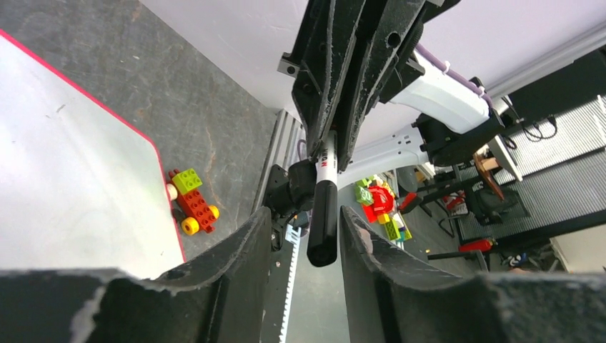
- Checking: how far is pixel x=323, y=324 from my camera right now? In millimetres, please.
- Approx. 633 mm.
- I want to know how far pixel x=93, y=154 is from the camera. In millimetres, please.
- Approx. 311 mm.
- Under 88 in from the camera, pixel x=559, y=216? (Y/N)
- N.
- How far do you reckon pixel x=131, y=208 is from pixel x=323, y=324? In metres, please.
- Approx. 0.457 m.
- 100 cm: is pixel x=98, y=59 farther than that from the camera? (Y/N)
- N.
